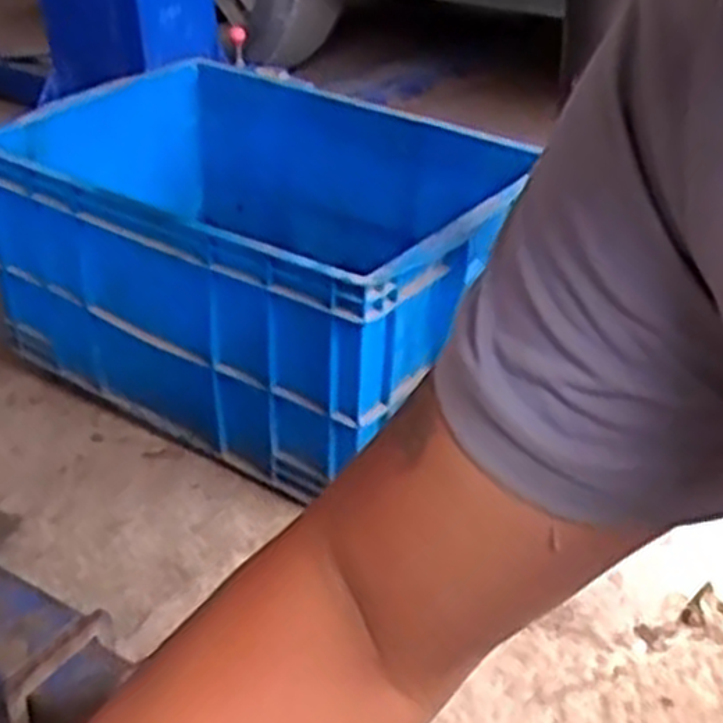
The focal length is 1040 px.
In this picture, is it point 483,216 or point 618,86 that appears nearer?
point 618,86

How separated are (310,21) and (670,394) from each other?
2174 mm

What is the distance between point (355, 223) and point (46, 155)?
40.4cm

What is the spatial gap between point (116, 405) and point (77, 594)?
0.316 metres

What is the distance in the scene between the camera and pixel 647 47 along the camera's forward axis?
27.1 centimetres

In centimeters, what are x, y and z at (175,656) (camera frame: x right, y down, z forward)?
(-6.7, 10.6, 37.1)

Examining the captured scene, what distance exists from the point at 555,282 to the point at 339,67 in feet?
6.889

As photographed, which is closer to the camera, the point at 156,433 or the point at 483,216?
the point at 483,216

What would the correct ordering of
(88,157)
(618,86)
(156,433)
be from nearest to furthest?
(618,86)
(156,433)
(88,157)

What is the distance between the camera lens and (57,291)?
118.6cm

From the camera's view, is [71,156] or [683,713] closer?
[683,713]

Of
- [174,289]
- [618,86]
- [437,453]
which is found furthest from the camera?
[174,289]

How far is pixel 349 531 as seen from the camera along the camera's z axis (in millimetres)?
374

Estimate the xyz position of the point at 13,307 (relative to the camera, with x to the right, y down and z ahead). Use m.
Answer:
(-0.420, -0.065, 1.234)

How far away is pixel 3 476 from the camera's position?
1147 millimetres

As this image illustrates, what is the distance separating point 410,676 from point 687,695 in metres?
0.614

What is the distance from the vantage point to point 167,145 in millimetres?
1456

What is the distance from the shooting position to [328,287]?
3.164ft

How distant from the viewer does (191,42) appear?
1736mm

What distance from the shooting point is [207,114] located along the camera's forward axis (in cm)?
147.4

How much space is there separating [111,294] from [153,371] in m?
0.099

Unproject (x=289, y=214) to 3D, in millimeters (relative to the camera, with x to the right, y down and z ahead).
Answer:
(-99, -201, 1417)

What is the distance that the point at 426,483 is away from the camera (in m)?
0.357
